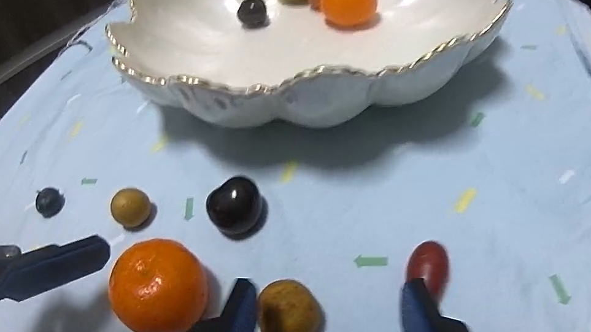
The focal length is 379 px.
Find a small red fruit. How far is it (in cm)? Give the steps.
Position in the image: (428, 263)
Edges: (410, 254), (449, 279)
Span in the image = √((449 - 410)² + (279 - 254)²) = 46 px
True span ≈ 1.9 cm
Depth = focal length × true span / span in the image = 379 × 1.9 / 46 = 15.7 cm
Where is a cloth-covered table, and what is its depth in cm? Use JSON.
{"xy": [507, 162], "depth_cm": 19.3}
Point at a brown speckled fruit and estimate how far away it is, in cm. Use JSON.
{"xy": [290, 313], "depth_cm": 13.6}
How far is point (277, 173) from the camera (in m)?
0.206
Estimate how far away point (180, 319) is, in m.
0.136
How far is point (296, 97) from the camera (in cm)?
16.1
